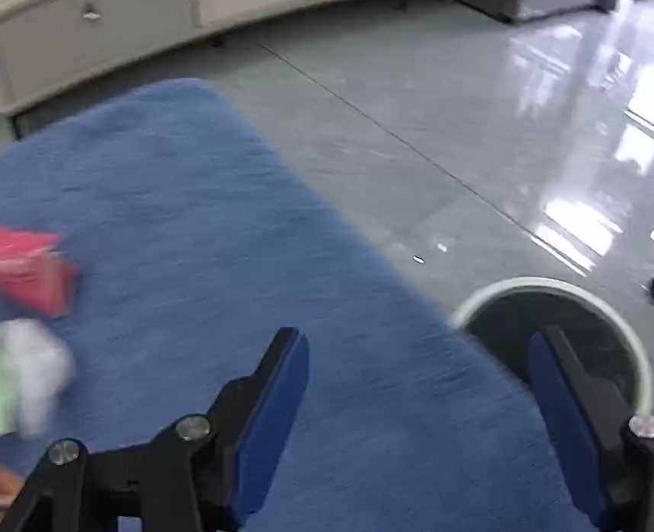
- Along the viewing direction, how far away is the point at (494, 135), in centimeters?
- about 114.9 centimeters
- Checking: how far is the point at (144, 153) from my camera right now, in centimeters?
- about 33.6 centimeters
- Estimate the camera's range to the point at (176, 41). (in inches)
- about 48.1 inches
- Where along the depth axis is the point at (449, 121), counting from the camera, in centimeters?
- about 118.2 centimeters
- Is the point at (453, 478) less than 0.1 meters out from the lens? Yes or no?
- no
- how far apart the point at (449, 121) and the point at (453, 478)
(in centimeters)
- about 113.2 centimeters
